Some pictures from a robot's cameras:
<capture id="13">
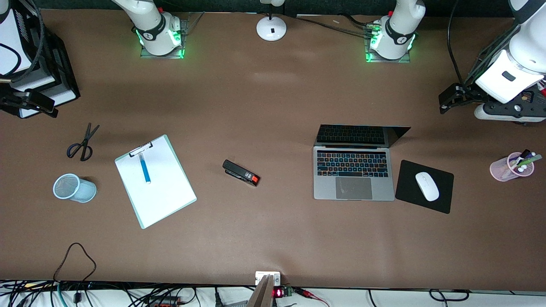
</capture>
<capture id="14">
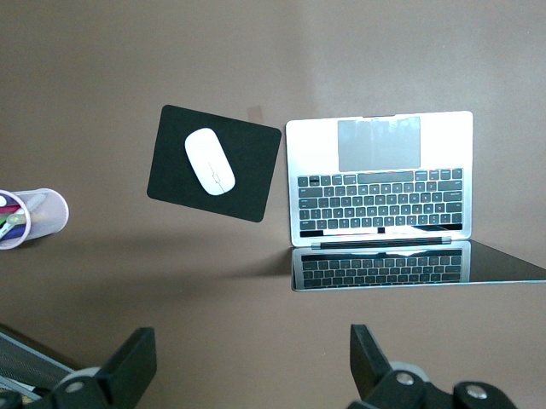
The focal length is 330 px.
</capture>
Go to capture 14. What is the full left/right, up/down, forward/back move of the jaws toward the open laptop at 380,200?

The arm brings its fingertips to the open laptop at 380,200 by translating the gripper 7.2 in to the right, 1.6 in up and 15.3 in forward.

